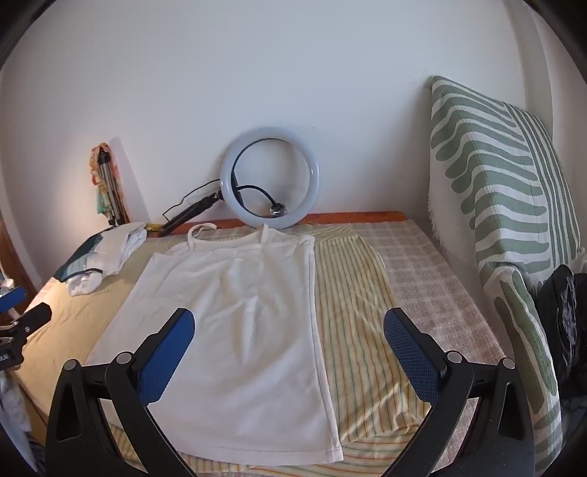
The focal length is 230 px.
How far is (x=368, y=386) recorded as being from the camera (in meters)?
0.18

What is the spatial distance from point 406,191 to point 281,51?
451 mm

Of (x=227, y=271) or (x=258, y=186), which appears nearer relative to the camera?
(x=227, y=271)

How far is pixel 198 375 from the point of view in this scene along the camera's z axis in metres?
0.20

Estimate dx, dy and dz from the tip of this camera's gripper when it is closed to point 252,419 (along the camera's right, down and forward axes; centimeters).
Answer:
(-3.2, 12.1, 3.0)

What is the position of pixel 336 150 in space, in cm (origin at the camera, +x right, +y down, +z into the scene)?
(11.3, -21.6, 48.4)

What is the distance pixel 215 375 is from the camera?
0.672ft

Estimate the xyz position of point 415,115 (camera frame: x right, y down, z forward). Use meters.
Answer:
(0.302, -0.303, 0.409)

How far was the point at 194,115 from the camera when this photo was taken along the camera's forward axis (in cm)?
46.5

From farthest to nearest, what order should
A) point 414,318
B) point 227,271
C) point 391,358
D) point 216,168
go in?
point 216,168 → point 227,271 → point 414,318 → point 391,358

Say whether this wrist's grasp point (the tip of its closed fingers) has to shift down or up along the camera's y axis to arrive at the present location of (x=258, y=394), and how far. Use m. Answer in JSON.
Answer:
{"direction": "down", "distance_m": 0.108}

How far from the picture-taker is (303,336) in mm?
250

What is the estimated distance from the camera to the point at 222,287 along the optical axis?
1.150ft

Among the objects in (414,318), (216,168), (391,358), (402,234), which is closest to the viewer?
(391,358)

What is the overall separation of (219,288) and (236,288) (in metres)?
0.03

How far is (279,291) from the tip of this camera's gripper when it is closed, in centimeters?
20.5

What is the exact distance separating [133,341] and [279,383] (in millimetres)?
222

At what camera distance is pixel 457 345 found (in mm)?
196

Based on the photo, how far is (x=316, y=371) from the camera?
20.5 centimetres

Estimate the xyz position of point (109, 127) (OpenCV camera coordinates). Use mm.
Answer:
(-546, -360, 472)

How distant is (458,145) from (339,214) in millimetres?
353

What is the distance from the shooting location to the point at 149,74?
0.40 m

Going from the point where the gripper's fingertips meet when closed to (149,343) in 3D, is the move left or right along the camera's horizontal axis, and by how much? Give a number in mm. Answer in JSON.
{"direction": "left", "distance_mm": 54}

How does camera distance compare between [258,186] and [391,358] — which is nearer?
[391,358]

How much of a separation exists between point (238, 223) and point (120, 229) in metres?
0.33

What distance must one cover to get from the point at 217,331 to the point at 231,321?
0.02 m

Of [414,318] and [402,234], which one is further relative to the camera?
[402,234]
